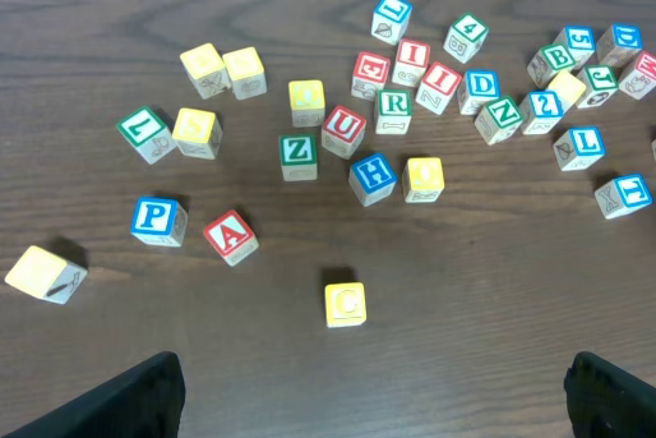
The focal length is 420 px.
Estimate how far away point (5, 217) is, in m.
0.33
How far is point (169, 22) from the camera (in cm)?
41.1
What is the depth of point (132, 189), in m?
0.35
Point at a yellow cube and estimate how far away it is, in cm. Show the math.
Pixel: (423, 176)
Edges: (422, 158), (425, 202)
Span in the image = √((425 - 422)² + (202 - 158)²) = 44 px
Actual span ≈ 4.0 cm
Depth = focal length × actual span / span in the image = 420 × 4.0 / 44 = 38.2 cm
